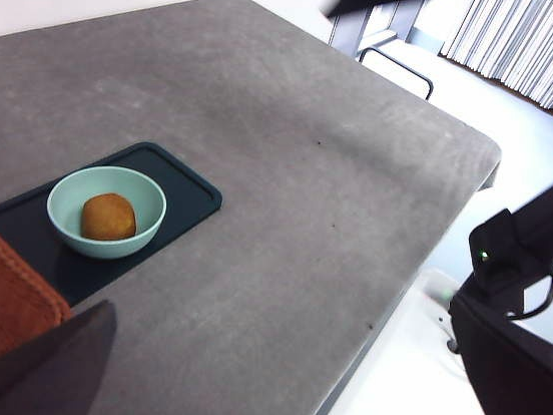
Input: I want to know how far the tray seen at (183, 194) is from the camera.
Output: 24.3 in
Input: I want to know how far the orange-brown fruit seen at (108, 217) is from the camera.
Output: 19.8 in
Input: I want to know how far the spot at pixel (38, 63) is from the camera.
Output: 29.8 in
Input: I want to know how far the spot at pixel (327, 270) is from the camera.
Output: 22.9 in
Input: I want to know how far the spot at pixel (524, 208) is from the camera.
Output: 18.4 in
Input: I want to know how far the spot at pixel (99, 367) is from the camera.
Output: 4.5 in
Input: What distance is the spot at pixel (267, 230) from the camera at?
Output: 24.0 in
